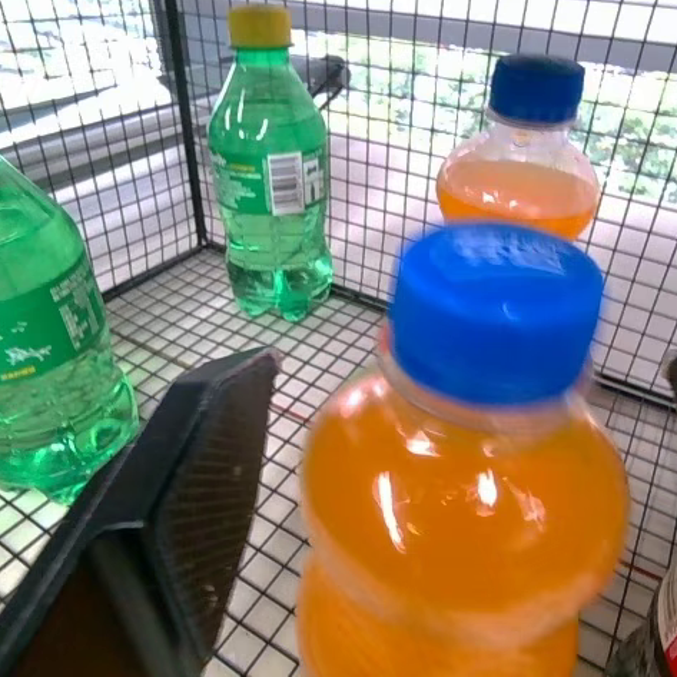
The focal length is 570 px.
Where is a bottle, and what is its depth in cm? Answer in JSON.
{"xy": [464, 491], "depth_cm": 8.6}
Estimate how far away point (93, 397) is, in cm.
23.2
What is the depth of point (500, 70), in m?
0.19
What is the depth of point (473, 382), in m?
0.08
